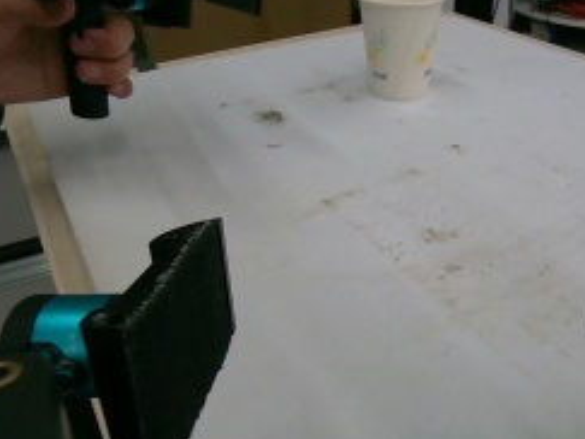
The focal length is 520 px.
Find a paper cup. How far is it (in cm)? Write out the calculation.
Location: (403, 83)
Edge pixels: (367, 45), (434, 45)
Size in pixels = 434 - 367 = 67 px
Physical size ≈ 5.6 cm
Distance from the camera = focal length * physical size / size in pixels = 520 * 5.6 / 67 = 43.5 cm
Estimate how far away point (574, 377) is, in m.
0.22
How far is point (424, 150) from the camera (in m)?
0.38
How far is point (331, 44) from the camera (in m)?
0.57
